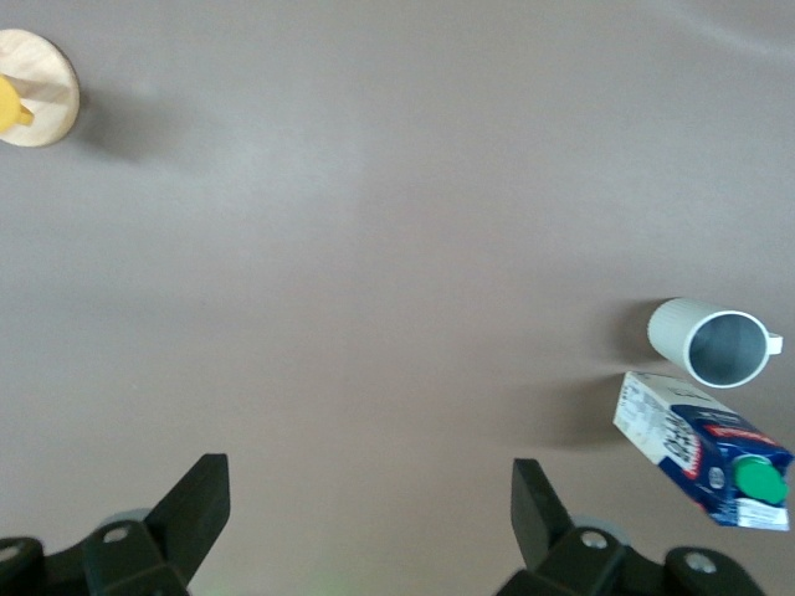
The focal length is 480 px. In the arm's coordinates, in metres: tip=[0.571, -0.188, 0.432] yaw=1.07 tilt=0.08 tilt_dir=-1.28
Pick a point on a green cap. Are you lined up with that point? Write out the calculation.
Green cap: pixel (758, 478)
Going straight down, the gripper lands at: (414, 300)
Error right in the picture ≈ 0.296 m
Error up in the picture ≈ -0.128 m
Picture right, in the arm's axes = (cos(yaw), sin(yaw)) = (cos(1.07), sin(1.07)) = (0.480, 0.877)
Picture up, in the arm's axes = (-sin(yaw), cos(yaw)) = (-0.877, 0.480)
Move = error right × picture right + error up × picture up = 0.296 × (0.480, 0.877) + (-0.128) × (-0.877, 0.480) = (0.254, 0.198) m
Target = tip + move = (0.571, -0.188) + (0.254, 0.198) = (0.825, 0.010) m
Length of the move = √(0.254² + 0.198²) = 0.322 m
Lined up (within 0.02 m)? 0.322 ≥ 0.02, so no
